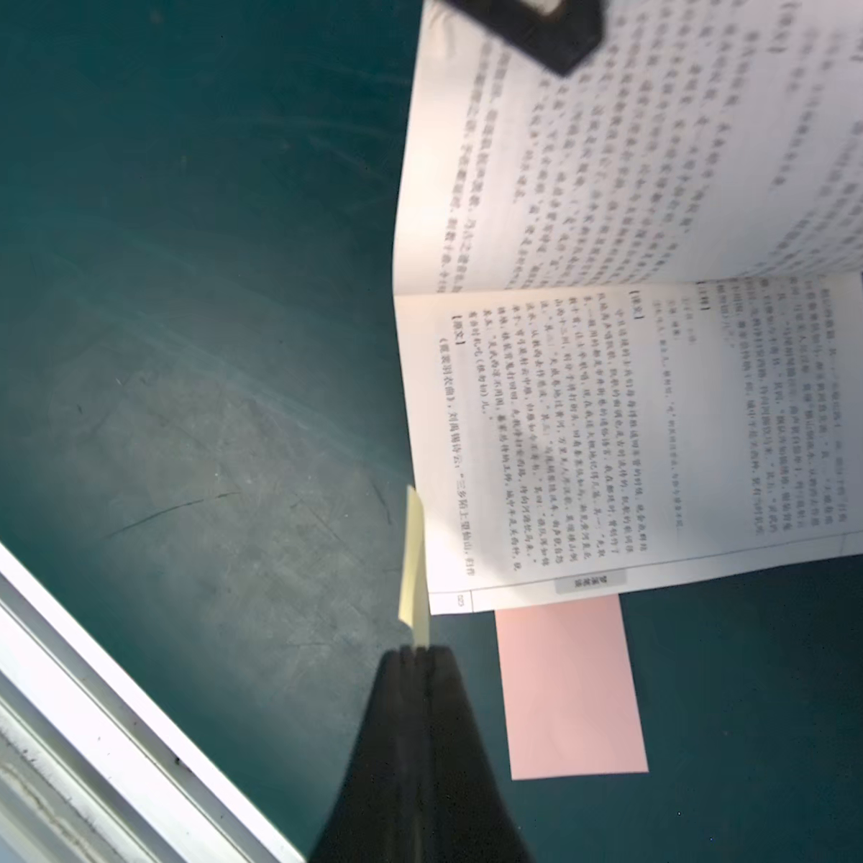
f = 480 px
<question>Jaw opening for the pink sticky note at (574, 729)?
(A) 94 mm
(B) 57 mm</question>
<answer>B</answer>
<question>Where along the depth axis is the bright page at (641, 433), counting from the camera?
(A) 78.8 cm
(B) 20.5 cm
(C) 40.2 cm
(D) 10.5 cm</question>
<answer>B</answer>
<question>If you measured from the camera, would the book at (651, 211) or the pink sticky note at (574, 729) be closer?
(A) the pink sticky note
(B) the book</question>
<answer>B</answer>
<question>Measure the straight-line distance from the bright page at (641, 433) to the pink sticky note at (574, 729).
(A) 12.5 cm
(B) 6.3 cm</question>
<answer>A</answer>
